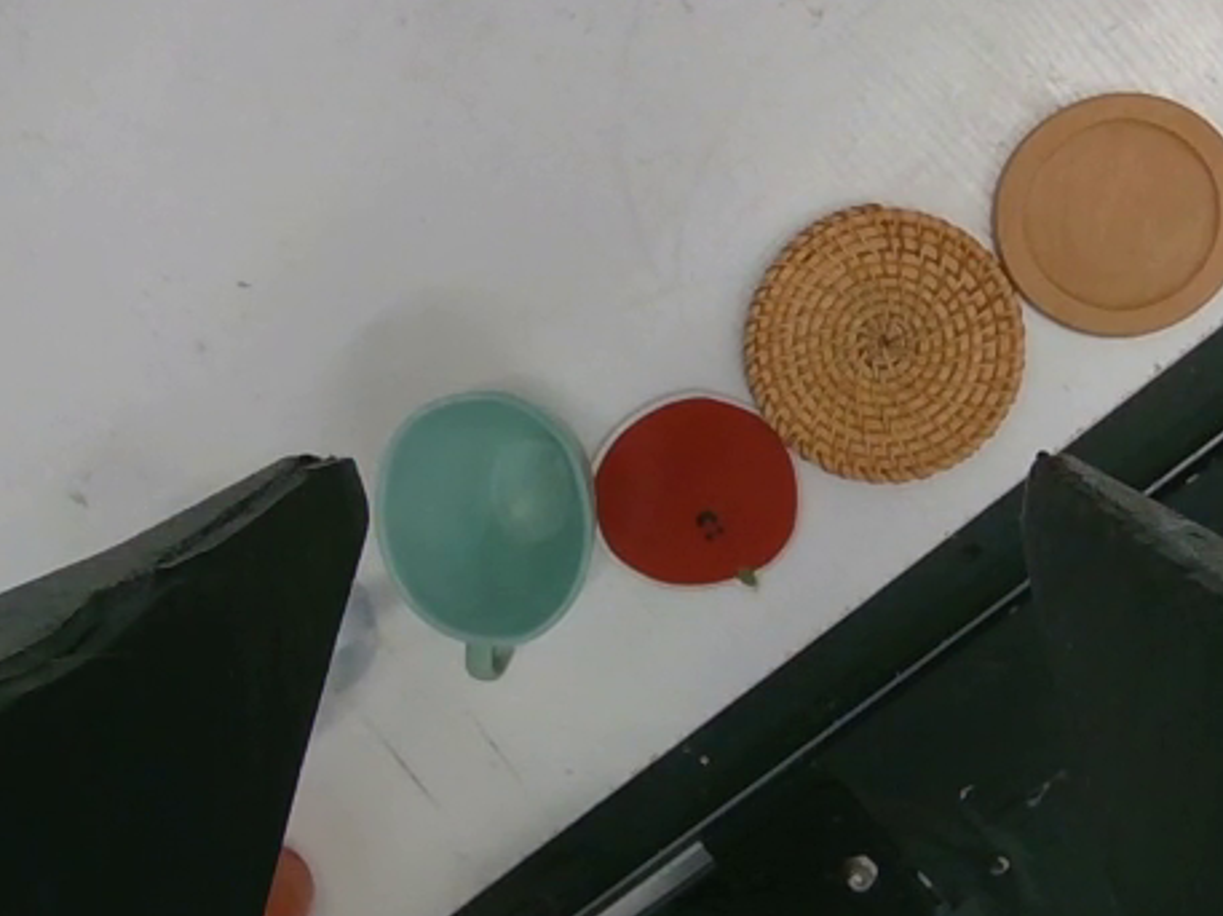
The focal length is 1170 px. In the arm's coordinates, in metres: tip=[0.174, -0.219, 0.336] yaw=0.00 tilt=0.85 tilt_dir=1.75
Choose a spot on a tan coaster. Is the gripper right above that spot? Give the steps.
Tan coaster: at (889, 325)
Going straight down, the gripper lands at: (850, 346)
Offset right in the image ≈ 0.015 m
Offset up in the image ≈ 0.008 m
Image right, in the arm's axes = (cos(yaw), sin(yaw)) = (cos(0.00), sin(0.00)) = (1.000, 0.000)
Image up, in the arm's axes = (-sin(yaw), cos(yaw)) = (0.000, 1.000)
Move = offset right · image right + offset up · image up = 0.015 · (1.000, 0.000) + 0.008 · (0.000, 1.000) = (0.015, 0.008) m
New position = tip + move = (0.174, -0.219) + (0.015, 0.008) = (0.189, -0.211) m
Length of the move = √(0.015² + 0.008²) = 0.017 m
Lined up (within 0.02 m)? 0.017 < 0.02, so yes
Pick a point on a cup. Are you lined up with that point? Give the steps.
Cup: at (485, 486)
Going straight down, the gripper lands at: (850, 346)
Offset right in the image ≈ -0.150 m
Offset up in the image ≈ -0.061 m
Image right, in the arm's axes = (cos(yaw), sin(yaw)) = (cos(0.00), sin(0.00)) = (1.000, 0.000)
Image up, in the arm's axes = (-sin(yaw), cos(yaw)) = (0.000, 1.000)
Move = offset right · image right + offset up · image up = -0.150 · (1.000, 0.000) + (-0.061) · (0.000, 1.000) = (-0.150, -0.061) m
New position = tip + move = (0.174, -0.219) + (-0.150, -0.061) = (0.024, -0.280) m
Length of the move = √((-0.150)² + (-0.061)²) = 0.162 m
Lined up (within 0.02 m)? 0.162 ≥ 0.02, so no
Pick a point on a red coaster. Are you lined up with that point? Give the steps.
Red coaster: at (699, 478)
Going straight down, the gripper lands at: (850, 346)
Offset right in the image ≈ -0.061 m
Offset up in the image ≈ -0.055 m
Image right, in the arm's axes = (cos(yaw), sin(yaw)) = (cos(0.00), sin(0.00)) = (1.000, 0.000)
Image up, in the arm's axes = (-sin(yaw), cos(yaw)) = (0.000, 1.000)
Move = offset right · image right + offset up · image up = -0.061 · (1.000, 0.000) + (-0.055) · (0.000, 1.000) = (-0.061, -0.055) m
New position = tip + move = (0.174, -0.219) + (-0.061, -0.055) = (0.113, -0.274) m
Length of the move = √((-0.061)² + (-0.055)²) = 0.082 m
Lined up (within 0.02 m)? 0.082 ≥ 0.02, so no
